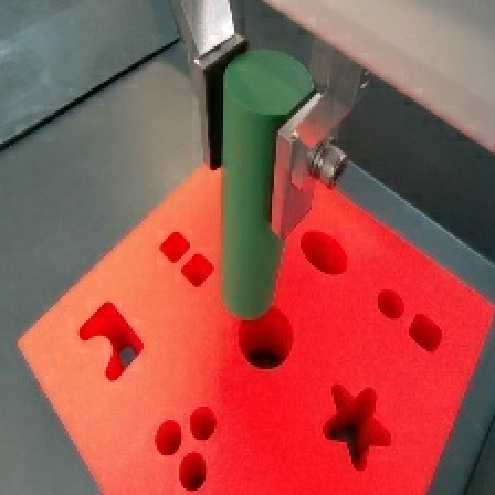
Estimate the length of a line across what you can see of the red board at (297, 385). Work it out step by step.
Actual size ≈ 25.0 cm
Edges: (65, 297), (445, 442)
Size in pixels = sqrt((445 - 65)^2 + (442 - 297)^2) = 407 px
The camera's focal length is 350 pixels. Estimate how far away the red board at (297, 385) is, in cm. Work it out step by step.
Distance = focal length * actual size / size in pixels = 350 * 25.0 / 407 = 21.5 cm
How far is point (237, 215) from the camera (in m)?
0.15
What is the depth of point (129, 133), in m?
0.41
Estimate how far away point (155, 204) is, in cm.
35.2
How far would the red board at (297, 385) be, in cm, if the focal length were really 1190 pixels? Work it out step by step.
Distance = focal length * actual size / size in pixels = 1190 * 25.0 / 407 = 73.1 cm
